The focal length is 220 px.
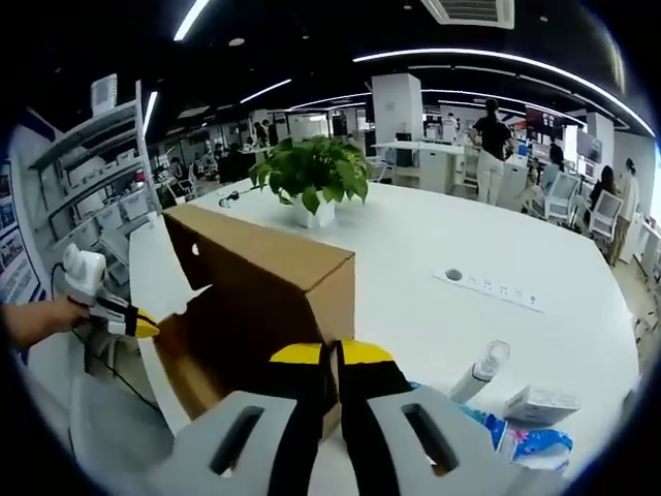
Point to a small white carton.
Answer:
(542, 403)

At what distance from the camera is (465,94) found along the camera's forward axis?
4.15 m

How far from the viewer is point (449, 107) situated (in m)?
4.67

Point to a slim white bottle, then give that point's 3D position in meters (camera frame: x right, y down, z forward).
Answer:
(477, 372), at (0.159, 0.140, 0.167)

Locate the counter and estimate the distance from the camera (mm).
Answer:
(434, 259), 495 mm

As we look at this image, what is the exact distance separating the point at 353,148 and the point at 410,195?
0.42m

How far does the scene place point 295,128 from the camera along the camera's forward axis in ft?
17.62

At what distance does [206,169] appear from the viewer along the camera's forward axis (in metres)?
5.07

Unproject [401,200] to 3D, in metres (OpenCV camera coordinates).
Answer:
(0.289, -0.180, 0.861)

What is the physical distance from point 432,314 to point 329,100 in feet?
21.29

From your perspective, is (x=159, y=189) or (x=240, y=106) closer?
(x=159, y=189)

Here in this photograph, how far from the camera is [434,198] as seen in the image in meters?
0.85

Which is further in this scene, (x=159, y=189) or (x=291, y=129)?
(x=291, y=129)

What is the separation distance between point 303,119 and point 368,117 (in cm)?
192.5

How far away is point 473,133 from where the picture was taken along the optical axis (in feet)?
6.66

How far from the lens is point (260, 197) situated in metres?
1.10

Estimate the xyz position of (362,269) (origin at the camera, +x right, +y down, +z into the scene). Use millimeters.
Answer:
(70, 57, 499)

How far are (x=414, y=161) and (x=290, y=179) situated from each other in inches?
186.68

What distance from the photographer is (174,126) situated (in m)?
4.09

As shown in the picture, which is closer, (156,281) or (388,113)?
(156,281)

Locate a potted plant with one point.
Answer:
(315, 186)
